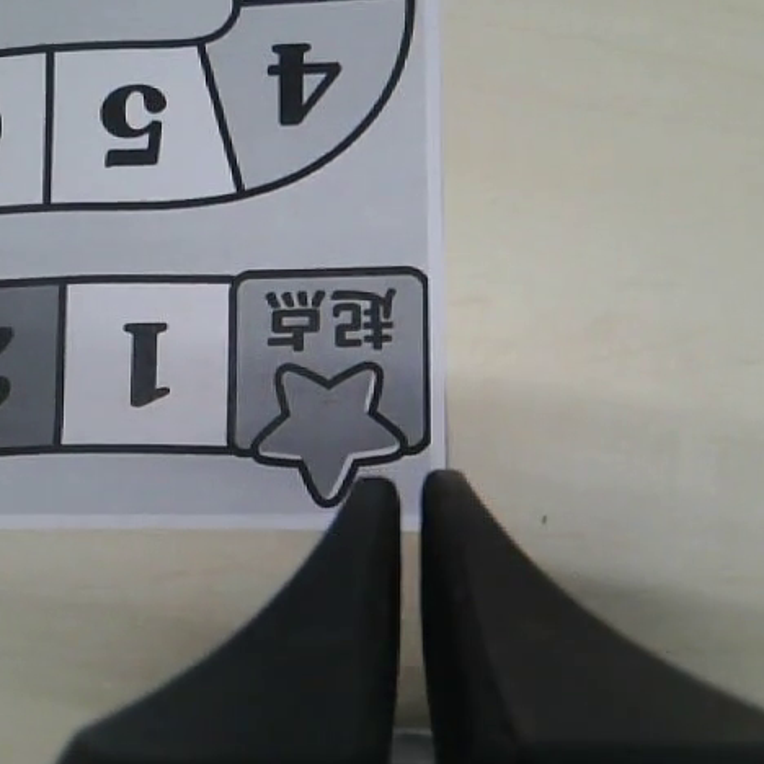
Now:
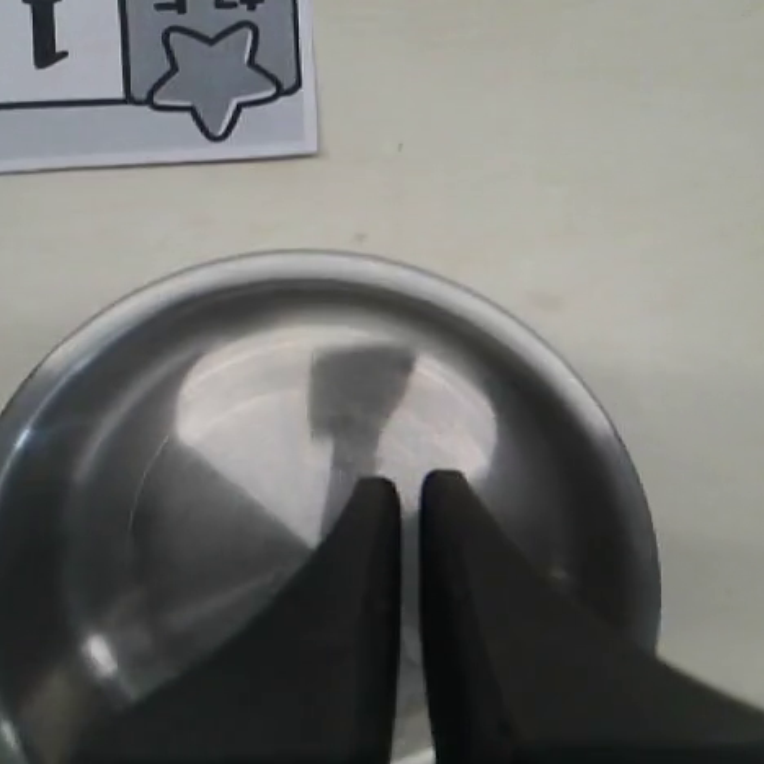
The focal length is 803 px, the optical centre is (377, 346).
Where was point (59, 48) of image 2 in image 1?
[160, 384]
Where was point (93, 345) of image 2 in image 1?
out of view
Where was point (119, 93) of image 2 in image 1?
[221, 441]
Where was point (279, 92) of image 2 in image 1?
[403, 449]
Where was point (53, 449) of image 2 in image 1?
out of view
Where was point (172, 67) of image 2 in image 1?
[282, 412]
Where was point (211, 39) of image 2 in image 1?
[328, 382]
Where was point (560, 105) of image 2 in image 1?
[756, 486]
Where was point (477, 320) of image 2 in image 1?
out of view
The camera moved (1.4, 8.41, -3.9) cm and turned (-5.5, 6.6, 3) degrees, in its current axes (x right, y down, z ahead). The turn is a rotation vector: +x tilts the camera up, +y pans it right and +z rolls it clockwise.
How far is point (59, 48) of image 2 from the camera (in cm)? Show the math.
Match in image 1: (160, 384)
Lens distortion: small
Without the rotation = (160, 384) rotated by (5.5, -6.6, -3) degrees = (58, 321)
Disparity in y = 321 − 48 = 273 px
Pixels from centre = 321 − 346 = -25 px
Depth = (focal length × move down − pixels from centre × move ahead) / disparity = (803 × 8.41 − (-25) × (-3.9)) / 273 = (6753.23 − 97.5) / 273 = 6655.73 / 273 = 24.4 cm
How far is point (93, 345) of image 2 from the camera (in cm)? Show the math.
Match in image 1: out of view, so can't triangulate
Depth ≈ 20.6 cm
